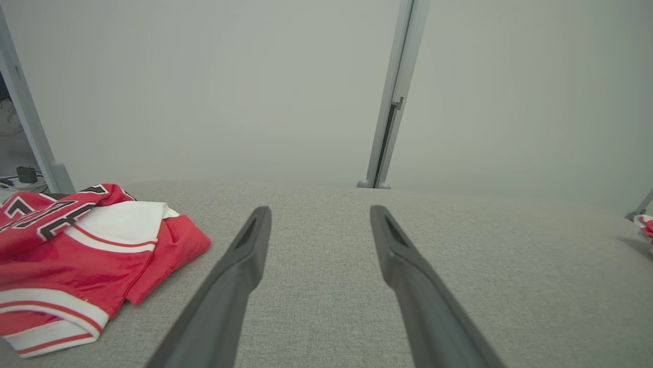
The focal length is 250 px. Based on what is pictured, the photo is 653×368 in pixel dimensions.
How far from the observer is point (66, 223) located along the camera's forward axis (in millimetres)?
233

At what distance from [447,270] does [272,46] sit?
2.108 ft

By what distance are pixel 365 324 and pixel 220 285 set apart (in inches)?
7.62

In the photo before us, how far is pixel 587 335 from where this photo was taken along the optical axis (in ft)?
0.770

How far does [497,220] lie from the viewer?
1.378 feet

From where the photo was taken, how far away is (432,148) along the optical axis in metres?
0.765

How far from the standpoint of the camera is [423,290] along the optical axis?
0.067 meters

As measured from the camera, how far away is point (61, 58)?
61.4 cm

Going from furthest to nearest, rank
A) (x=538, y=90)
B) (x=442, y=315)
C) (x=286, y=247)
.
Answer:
(x=538, y=90)
(x=286, y=247)
(x=442, y=315)

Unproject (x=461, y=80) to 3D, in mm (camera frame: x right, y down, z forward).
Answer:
(370, -312, 670)

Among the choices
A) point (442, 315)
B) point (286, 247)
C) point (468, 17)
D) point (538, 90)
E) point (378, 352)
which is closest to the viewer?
point (442, 315)

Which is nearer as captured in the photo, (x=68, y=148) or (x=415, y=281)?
(x=415, y=281)

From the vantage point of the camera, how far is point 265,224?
0.096 m

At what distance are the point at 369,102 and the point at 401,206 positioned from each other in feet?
1.302

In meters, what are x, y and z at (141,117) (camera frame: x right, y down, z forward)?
(-0.528, -0.223, 0.704)

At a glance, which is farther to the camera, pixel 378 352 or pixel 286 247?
pixel 286 247

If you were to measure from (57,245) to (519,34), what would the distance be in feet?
3.152

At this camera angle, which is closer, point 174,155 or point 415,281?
point 415,281

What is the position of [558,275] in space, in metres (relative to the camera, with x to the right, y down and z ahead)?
(0.295, 0.101, 0.306)

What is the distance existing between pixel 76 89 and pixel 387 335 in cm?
95.5

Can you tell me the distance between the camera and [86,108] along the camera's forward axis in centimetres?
68.1

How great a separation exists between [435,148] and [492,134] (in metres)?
0.174

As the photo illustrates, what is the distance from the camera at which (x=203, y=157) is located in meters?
0.770
